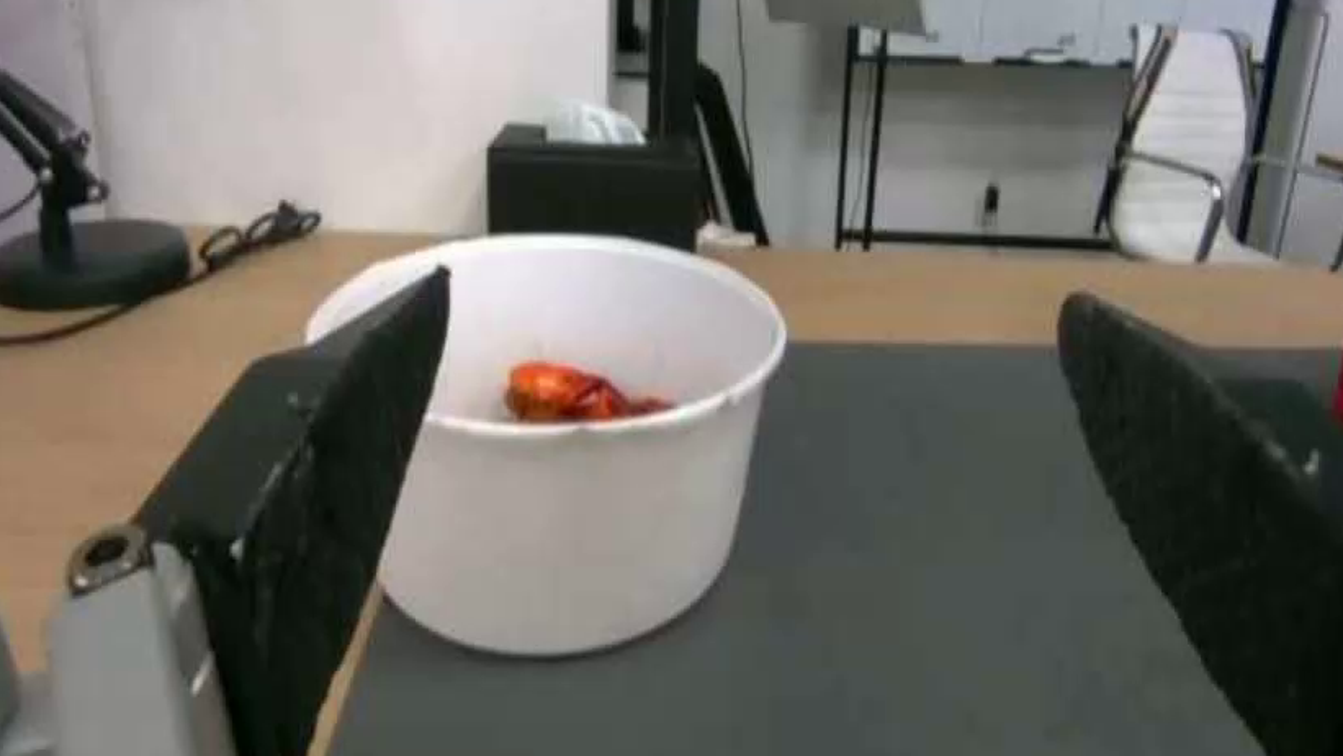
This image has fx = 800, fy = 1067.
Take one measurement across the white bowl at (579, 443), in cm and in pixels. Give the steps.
True span: about 21.8 cm
Edges: (517, 238), (637, 634)
Span in the image = sqrt((637 - 517)^2 + (634 - 238)^2) = 414 px
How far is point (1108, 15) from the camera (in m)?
2.924
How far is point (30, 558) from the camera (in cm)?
38.4
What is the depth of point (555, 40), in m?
0.840
